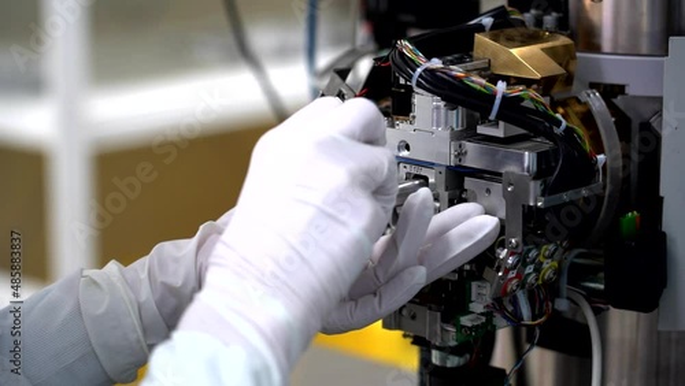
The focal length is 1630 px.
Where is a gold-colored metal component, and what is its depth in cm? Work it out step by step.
Position in the image: (529, 56)
Endpoints: (476, 41), (574, 69)
Size in the image = √((574 - 476)² + (69 - 41)²) = 102 px
Physical size ≈ 6.9 cm
Distance from the camera = focal length × physical size / size in the image = 1630 × 6.9 / 102 = 110.3 cm
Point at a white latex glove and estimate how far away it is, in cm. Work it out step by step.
Position in the image: (299, 232)
Endpoints: (239, 344), (365, 100)
Size in the image = √((365 - 239)² + (344 - 100)²) = 275 px
Physical size ≈ 16.5 cm
Distance from the camera = focal length × physical size / size in the image = 1630 × 16.5 / 275 = 97.8 cm
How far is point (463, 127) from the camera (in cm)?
106.8
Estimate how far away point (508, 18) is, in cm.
117.1
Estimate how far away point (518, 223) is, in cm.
104.4
